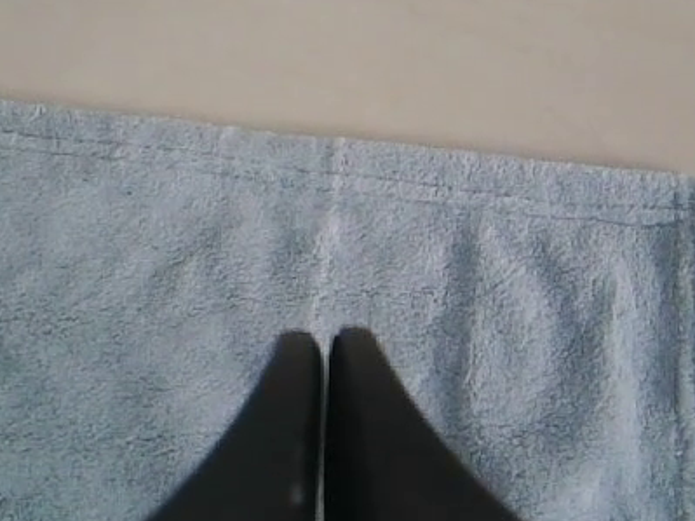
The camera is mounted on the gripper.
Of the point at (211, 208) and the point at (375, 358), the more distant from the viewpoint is the point at (211, 208).
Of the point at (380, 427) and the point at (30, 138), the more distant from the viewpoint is the point at (30, 138).
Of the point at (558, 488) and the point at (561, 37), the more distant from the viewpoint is the point at (561, 37).
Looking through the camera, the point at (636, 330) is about 326 mm away.
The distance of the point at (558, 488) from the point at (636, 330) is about 65 mm.
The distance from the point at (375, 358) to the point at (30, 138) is 280 mm.
